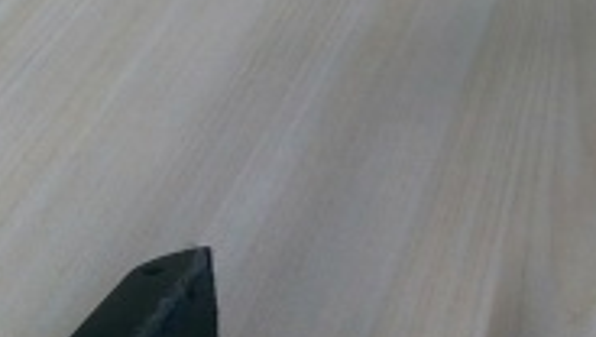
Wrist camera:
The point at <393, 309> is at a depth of 14.1 cm.
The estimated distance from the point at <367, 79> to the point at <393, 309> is 6.5 cm.
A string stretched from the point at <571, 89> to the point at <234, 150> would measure 8.6 cm.
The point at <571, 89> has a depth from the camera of 17.7 cm.
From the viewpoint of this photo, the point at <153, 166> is 16.6 cm away.
